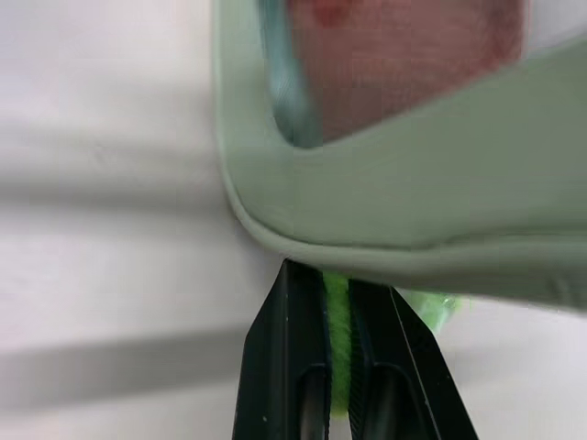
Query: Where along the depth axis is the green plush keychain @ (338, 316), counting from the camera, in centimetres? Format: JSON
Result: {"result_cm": 7.0}
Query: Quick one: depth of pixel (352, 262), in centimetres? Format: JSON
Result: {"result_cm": 7.1}
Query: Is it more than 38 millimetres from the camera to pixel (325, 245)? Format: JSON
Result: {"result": true}
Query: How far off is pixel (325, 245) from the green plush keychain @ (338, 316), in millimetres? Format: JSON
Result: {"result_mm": 14}
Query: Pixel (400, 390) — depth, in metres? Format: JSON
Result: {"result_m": 0.060}
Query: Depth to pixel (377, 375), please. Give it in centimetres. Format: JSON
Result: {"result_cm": 6.1}
